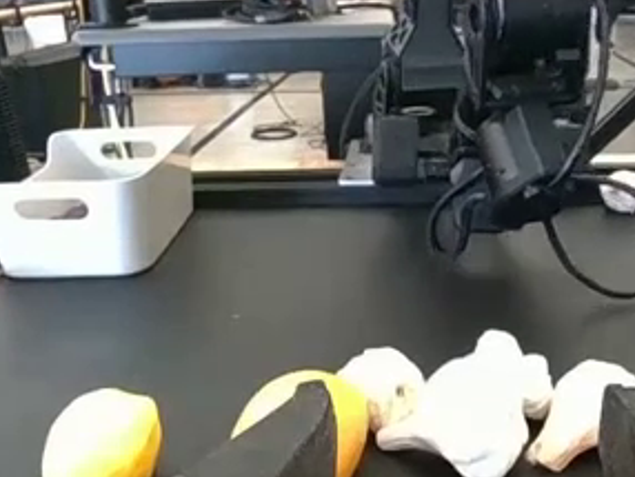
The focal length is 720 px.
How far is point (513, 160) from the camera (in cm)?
47.8
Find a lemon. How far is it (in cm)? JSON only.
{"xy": [105, 433], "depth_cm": 32.8}
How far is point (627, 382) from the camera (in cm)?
37.6
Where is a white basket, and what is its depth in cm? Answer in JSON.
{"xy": [81, 222], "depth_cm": 58.1}
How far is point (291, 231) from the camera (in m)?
0.69
